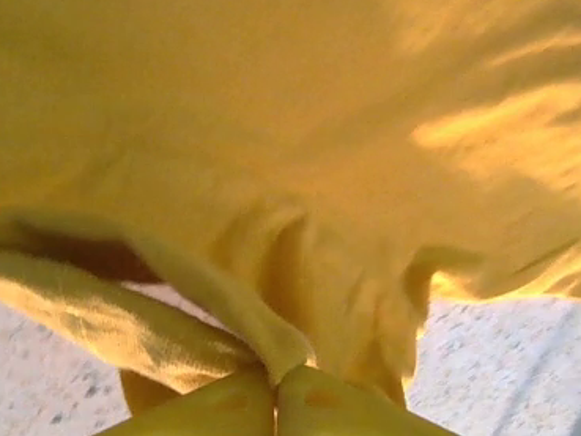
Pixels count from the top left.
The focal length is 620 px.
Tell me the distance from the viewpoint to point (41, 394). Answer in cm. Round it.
18 centimetres or so.
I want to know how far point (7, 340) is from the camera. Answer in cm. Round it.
It's 16 centimetres away.
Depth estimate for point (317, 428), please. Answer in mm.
It's roughly 73 millimetres from the lens.
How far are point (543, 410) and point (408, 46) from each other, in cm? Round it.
28 centimetres or so.
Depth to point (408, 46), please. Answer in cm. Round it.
Approximately 19 centimetres.
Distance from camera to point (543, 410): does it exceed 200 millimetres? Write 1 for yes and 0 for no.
1
